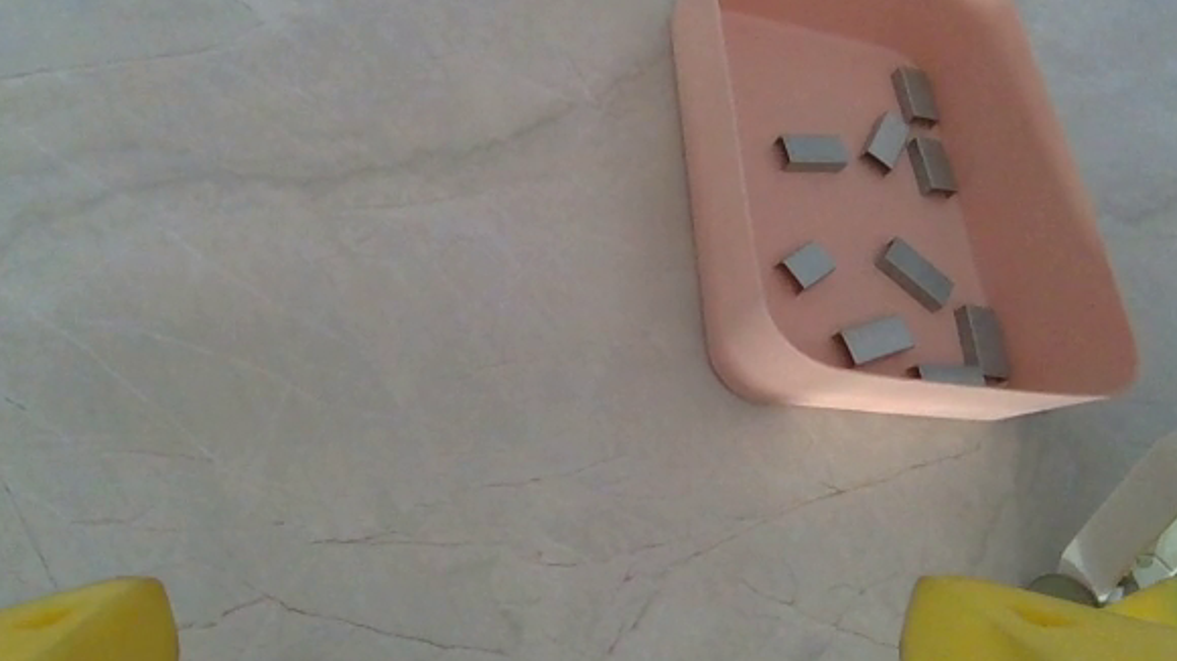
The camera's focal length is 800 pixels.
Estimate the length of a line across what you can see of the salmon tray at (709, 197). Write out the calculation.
Physical span ≈ 13.5 cm
Edge pixels: (688, 181), (1063, 138)
Apparent span = √((1063 − 688)² + (181 − 138)²) = 377 px
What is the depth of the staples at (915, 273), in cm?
27.3
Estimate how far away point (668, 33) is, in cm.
30.7
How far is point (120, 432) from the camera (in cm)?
19.3
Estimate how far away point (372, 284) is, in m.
0.228
